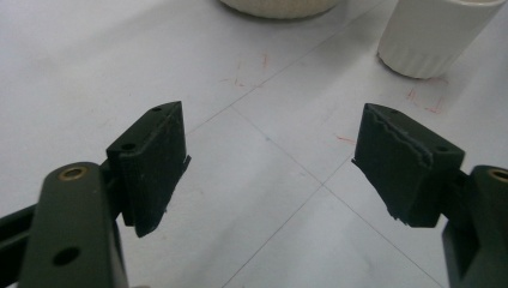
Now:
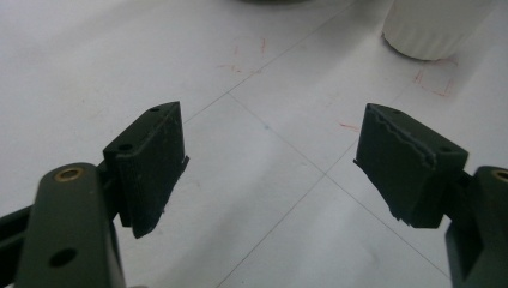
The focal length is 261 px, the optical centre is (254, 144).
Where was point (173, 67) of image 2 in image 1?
[178, 80]
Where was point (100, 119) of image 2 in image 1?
[108, 128]
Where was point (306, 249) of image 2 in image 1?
[304, 255]
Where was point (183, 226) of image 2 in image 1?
[187, 232]
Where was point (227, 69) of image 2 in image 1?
[230, 82]
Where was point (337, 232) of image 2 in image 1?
[334, 240]
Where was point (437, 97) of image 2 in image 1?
[429, 113]
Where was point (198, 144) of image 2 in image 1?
[202, 154]
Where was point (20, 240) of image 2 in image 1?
on the gripper
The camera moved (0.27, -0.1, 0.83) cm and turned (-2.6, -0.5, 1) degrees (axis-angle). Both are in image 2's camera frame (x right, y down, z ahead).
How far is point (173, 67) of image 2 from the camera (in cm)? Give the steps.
In image 1: (178, 80)
Lens distortion: small
With the camera's turn undone = (178, 80) rotated by (2.6, 0.5, -1) degrees = (178, 69)
Shift in x = 178 - 173 = 5 px, too small to triangulate
Estimated depth ~ 20.8 cm
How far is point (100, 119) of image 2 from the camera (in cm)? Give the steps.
In image 1: (108, 128)
Lens distortion: small
With the camera's turn undone = (108, 128) rotated by (2.6, 0.5, -1) degrees = (110, 119)
Shift in x = 110 - 100 = 10 px
Pixels from centre = 110 - 254 = -144 px
Depth = (focal length * move right - pixels from centre * move ahead) / shift = (261 * 0.27 - (-144) * 0.83) / 10 = (70.47 - (-119.52)) / 10 = 189.99 / 10 = 19.0 cm
